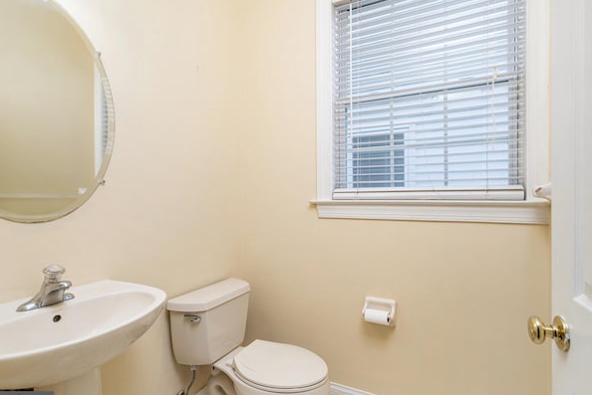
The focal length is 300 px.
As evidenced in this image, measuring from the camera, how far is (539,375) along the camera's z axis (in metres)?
1.24

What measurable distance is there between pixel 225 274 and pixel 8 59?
132cm

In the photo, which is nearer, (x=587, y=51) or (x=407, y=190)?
(x=587, y=51)

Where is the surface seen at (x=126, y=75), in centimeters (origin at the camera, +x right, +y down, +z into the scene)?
(-71, -51, 129)

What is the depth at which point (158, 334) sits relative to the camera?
1412 millimetres

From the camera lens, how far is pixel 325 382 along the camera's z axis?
130 centimetres

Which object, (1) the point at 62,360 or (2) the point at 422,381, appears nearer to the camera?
(1) the point at 62,360

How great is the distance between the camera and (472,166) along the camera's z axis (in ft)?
4.64

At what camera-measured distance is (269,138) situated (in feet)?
6.15

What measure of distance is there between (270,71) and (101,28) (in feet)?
2.97

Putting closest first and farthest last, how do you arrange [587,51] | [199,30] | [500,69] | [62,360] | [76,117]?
[587,51] < [62,360] < [76,117] < [500,69] < [199,30]

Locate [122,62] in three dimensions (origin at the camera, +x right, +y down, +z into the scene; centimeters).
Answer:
(-72, -56, 128)

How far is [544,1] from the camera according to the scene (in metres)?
1.22

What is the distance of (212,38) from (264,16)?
0.38 m

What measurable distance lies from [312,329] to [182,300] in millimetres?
755

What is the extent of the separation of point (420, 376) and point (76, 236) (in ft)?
5.36

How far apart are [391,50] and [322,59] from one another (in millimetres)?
368

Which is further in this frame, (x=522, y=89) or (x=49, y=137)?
(x=522, y=89)

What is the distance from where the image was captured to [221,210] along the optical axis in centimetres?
180

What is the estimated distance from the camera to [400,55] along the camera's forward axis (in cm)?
156

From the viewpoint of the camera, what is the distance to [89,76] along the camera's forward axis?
117 centimetres

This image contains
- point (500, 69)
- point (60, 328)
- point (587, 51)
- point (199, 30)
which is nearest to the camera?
point (587, 51)

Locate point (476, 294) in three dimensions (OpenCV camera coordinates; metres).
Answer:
(0.83, 0.44, 1.35)
